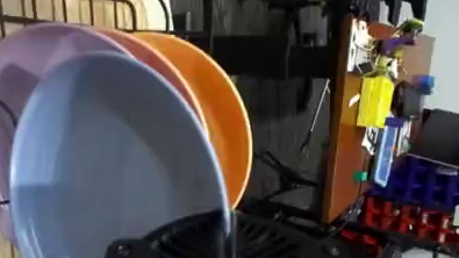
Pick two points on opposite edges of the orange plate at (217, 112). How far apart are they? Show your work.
Real size ≈ 12.3 cm
Opposite edges: (169, 35), (249, 175)
Size in pixels = √((249 - 169)² + (175 - 35)²) = 161 px
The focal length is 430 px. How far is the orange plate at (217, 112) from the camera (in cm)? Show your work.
Depth = focal length × real size / size in pixels = 430 × 12.3 / 161 = 32.9 cm
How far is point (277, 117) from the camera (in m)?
2.93
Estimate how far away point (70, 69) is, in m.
0.22
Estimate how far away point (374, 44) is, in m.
1.43
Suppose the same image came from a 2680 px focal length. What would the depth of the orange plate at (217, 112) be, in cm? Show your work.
Depth = focal length × real size / size in pixels = 2680 × 12.3 / 161 = 204.7 cm
